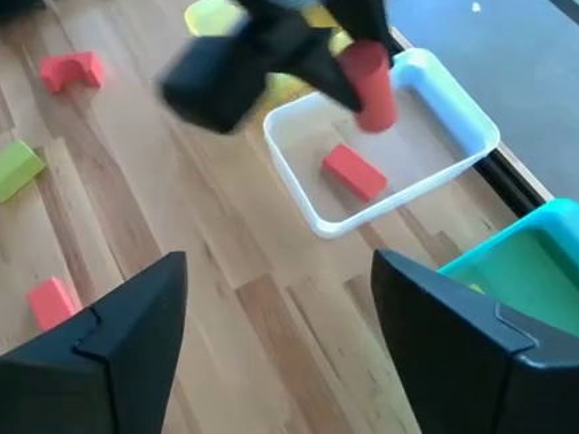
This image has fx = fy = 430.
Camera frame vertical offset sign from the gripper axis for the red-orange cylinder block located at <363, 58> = up
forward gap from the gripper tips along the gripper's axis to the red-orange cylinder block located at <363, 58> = 7.6 inches
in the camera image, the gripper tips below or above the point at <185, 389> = above
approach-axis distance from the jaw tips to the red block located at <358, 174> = 12.4 inches
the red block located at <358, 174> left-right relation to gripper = right
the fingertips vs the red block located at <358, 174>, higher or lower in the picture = lower
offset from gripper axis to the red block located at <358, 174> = 4.1 inches to the right, then 3.0 inches down
